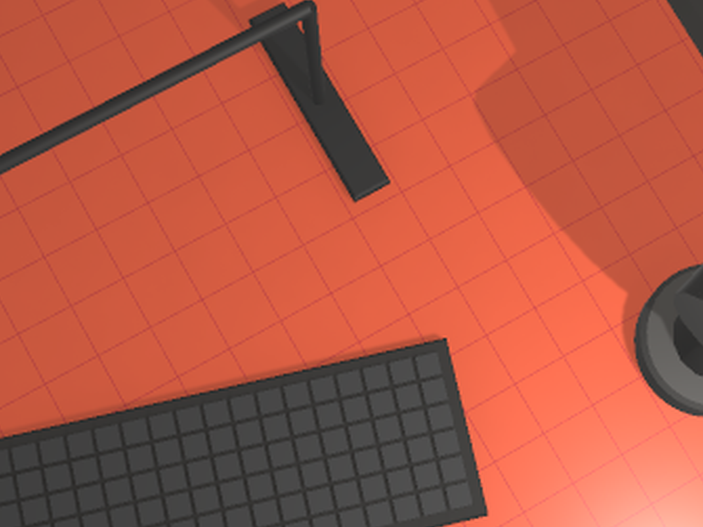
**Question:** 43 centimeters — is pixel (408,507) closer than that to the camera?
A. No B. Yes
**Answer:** A.

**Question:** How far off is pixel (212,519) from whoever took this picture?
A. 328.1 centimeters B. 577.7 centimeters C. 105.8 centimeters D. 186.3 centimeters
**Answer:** C.

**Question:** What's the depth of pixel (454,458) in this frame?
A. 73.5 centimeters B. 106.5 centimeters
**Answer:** B.

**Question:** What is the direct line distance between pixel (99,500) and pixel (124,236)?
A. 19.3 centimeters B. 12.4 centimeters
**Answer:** A.

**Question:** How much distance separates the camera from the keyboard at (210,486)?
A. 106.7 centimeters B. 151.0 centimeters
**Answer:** A.

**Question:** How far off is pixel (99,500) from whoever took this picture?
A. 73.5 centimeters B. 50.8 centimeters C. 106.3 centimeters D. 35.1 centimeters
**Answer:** C.

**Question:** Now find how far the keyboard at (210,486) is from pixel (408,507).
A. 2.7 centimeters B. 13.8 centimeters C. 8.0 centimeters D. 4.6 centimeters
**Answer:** B.

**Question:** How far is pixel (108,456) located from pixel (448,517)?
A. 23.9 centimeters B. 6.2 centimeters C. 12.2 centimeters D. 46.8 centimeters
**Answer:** A.

